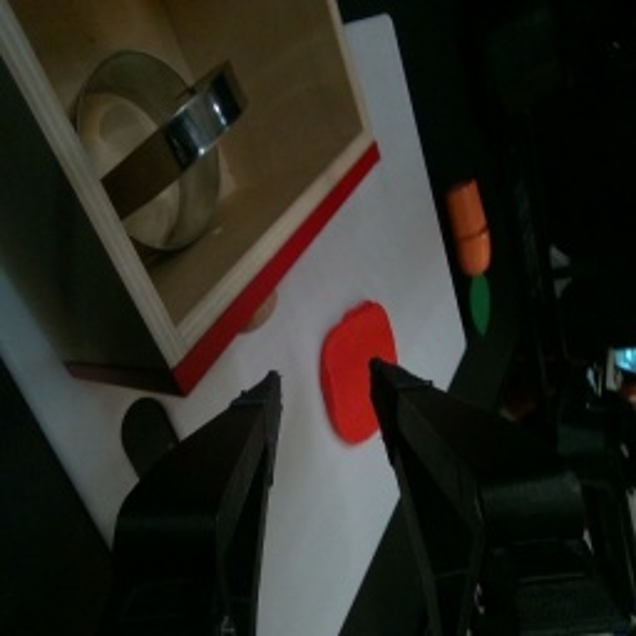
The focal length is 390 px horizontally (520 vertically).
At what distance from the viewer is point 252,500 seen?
0.371ft

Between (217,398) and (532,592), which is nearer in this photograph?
(532,592)

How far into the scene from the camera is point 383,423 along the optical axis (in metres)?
0.132

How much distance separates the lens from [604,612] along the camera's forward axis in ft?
0.205

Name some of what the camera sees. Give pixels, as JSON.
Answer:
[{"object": "open drawer", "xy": [281, 95]}]

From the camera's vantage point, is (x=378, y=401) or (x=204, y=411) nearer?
(x=378, y=401)

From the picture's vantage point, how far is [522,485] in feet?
0.236

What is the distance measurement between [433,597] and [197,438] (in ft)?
0.222

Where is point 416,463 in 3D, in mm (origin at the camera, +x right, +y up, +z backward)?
(30, -33, -118)

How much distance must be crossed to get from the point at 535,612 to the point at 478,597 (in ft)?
0.043

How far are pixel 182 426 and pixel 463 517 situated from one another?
0.480ft

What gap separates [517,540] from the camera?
0.233 ft

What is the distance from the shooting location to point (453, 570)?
10.0 cm

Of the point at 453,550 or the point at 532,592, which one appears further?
the point at 453,550

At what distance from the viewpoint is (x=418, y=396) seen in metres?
0.110

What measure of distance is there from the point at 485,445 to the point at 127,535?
0.072 metres

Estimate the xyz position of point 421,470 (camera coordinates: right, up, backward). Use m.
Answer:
(0.031, -0.034, -0.117)

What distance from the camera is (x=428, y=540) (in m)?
0.105
